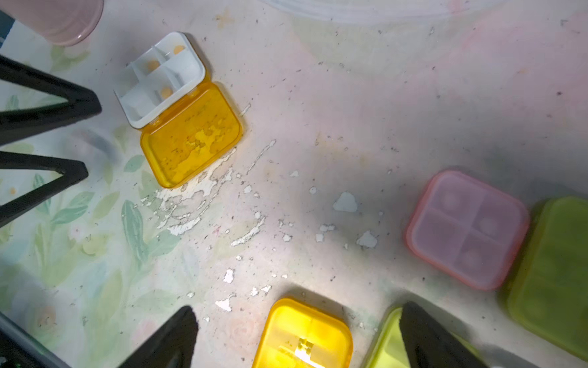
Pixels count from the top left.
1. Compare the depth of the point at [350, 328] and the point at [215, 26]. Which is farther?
The point at [215, 26]
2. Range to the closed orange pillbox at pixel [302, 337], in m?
0.181 m
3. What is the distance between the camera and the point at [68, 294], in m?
0.232 m
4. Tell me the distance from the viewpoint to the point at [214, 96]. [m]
0.238 m
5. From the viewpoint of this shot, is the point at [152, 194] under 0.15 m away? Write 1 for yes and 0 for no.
0
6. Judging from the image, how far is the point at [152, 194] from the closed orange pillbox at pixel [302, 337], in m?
0.196 m
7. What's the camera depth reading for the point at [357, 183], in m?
0.208 m
